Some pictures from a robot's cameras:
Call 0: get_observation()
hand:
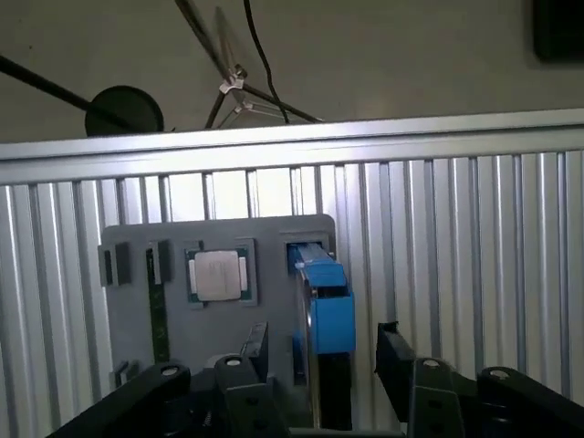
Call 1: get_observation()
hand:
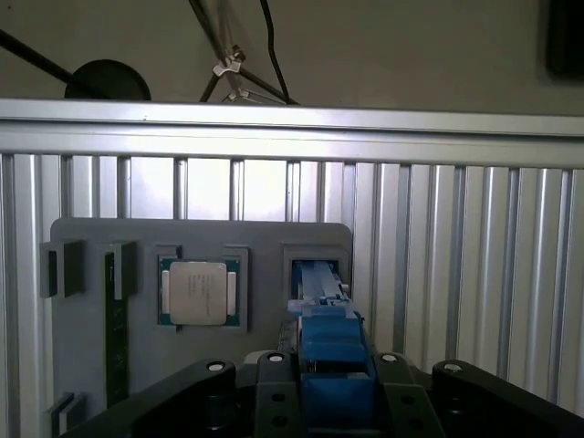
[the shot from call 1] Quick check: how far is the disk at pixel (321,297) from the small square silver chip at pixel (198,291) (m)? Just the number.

0.11

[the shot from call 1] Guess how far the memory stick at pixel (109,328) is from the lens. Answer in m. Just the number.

0.23

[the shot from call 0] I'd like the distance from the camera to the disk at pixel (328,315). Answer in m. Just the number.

0.17

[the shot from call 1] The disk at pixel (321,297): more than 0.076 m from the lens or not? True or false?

true

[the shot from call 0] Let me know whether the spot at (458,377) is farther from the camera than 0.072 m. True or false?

true

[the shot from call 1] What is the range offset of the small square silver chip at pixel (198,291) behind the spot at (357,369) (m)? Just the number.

0.13

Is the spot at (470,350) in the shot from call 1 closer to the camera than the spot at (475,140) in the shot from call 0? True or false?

true

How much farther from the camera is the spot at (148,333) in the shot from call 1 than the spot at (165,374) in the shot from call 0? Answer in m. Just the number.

0.14

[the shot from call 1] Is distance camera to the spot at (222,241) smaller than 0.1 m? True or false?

false

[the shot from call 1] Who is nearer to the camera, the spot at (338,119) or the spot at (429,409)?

spot at (429,409)

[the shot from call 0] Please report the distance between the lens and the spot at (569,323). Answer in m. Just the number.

0.33

